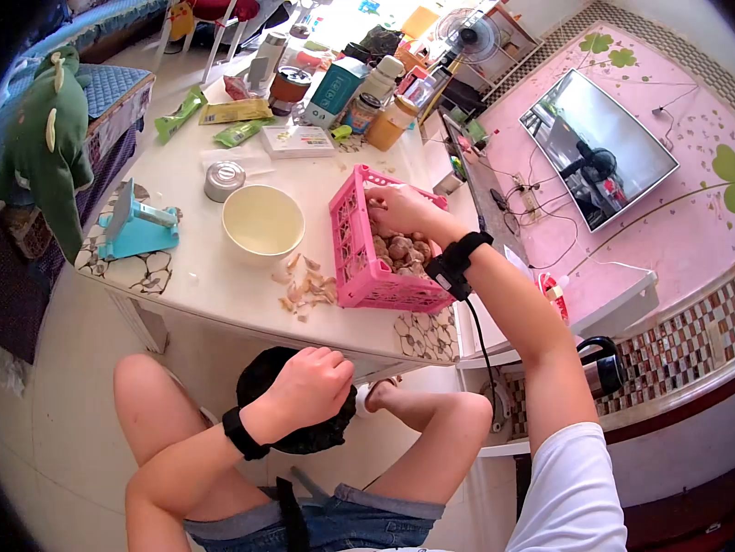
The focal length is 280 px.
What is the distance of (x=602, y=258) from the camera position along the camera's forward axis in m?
1.095

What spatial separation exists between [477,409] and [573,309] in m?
1.196

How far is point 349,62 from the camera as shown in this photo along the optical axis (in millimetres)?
546

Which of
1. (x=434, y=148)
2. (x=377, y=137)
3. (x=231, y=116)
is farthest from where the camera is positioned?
(x=434, y=148)

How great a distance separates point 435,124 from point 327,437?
2.288 metres

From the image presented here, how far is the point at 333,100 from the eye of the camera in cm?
57.0

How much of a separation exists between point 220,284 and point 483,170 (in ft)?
6.265

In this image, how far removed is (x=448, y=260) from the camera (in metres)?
0.328

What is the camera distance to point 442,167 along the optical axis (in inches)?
64.83

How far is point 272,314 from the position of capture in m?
0.377

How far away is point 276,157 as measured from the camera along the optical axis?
501mm

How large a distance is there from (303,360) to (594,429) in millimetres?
311

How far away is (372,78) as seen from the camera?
0.673 meters

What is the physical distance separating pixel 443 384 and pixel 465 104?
8.161ft

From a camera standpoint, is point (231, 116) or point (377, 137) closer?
point (231, 116)

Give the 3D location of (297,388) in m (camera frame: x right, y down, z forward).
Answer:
(-0.075, 0.117, 0.275)

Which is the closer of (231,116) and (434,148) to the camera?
(231,116)

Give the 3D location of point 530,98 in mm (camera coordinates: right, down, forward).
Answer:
(1415, -1603, 1829)

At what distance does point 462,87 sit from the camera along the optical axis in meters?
2.214

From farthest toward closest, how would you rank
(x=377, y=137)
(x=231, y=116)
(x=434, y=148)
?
(x=434, y=148) → (x=377, y=137) → (x=231, y=116)

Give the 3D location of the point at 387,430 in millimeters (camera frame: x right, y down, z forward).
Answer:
(57, 483, 789)

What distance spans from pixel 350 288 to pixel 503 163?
2.053 meters

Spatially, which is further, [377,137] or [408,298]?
[377,137]
